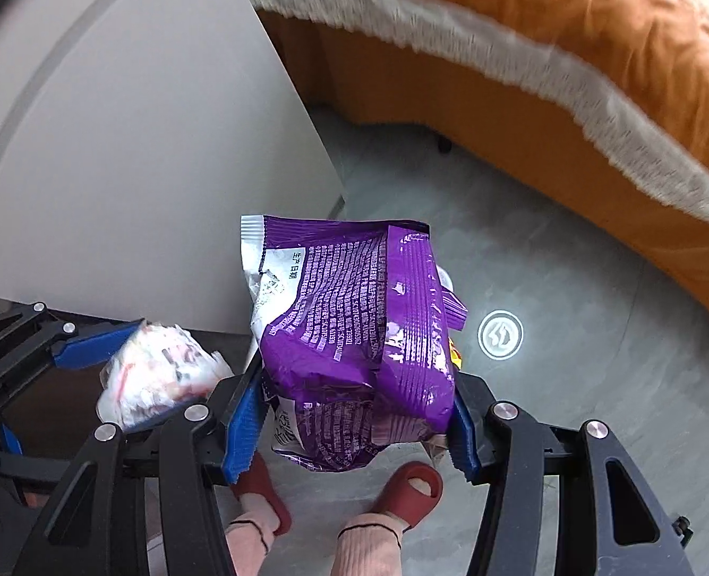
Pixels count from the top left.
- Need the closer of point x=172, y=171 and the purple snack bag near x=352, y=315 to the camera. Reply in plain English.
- The purple snack bag near x=352, y=315 is closer.
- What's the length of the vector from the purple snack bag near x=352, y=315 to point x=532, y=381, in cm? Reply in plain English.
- Approximately 61.5 centimeters.
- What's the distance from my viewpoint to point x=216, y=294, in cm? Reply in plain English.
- Around 41.5 centimeters.
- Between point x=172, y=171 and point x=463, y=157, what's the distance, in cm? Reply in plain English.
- It's about 62.1 centimeters.
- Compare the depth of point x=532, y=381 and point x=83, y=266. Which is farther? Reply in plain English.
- Point x=532, y=381, it's more distant.
